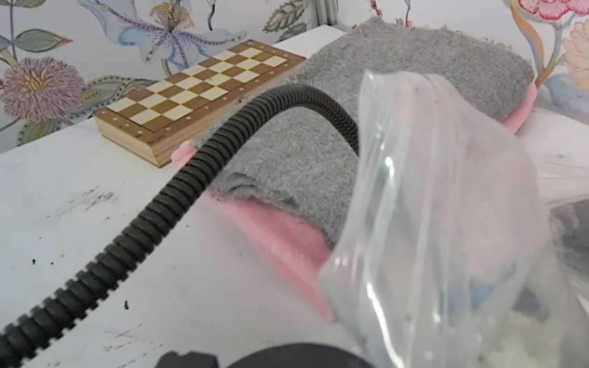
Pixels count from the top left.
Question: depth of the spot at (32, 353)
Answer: approx. 4.8 in

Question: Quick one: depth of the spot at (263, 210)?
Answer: approx. 16.2 in

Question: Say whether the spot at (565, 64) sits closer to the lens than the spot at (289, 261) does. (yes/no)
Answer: no

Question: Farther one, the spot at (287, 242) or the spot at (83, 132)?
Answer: the spot at (83, 132)

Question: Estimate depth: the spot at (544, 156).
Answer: approx. 18.5 in

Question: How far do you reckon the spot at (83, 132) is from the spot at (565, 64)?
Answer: approx. 24.2 in

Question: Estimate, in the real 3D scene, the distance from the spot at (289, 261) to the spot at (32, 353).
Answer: approx. 10.7 in

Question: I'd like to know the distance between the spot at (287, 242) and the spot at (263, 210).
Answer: approx. 1.4 in

